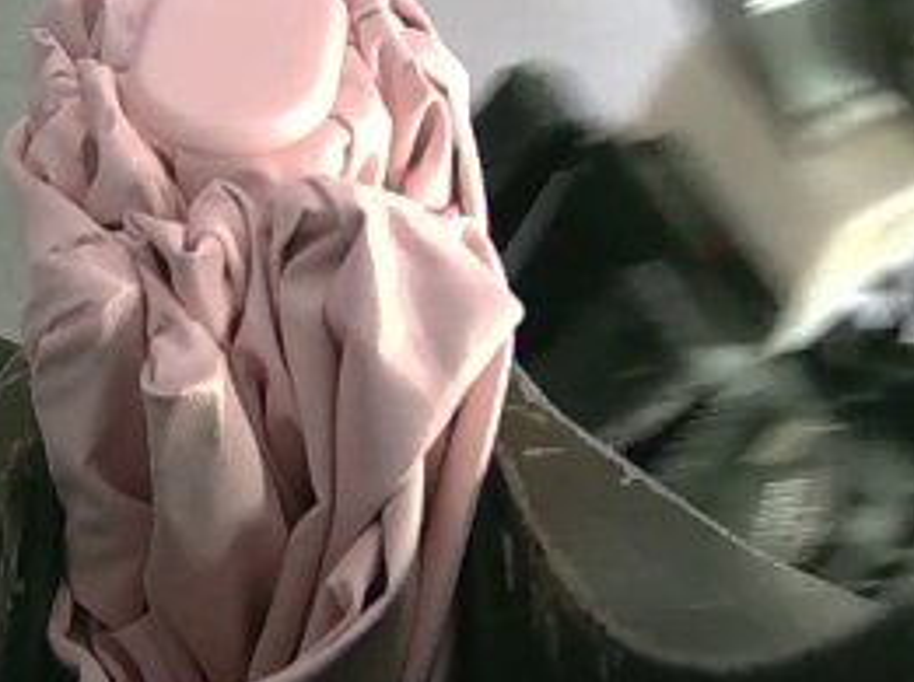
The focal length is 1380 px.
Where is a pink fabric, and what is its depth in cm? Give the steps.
Pixel: (264, 334)
Opposite edges: (39, 414), (506, 370)
Size in pixels = √((506 − 39)² + (414 − 370)²) = 469 px
Real size ≈ 3.2 cm
Distance = focal length × real size / size in pixels = 1380 × 3.2 / 469 = 9.4 cm
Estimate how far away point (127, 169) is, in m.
0.094
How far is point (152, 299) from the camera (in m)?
0.090
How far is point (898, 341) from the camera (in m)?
0.263
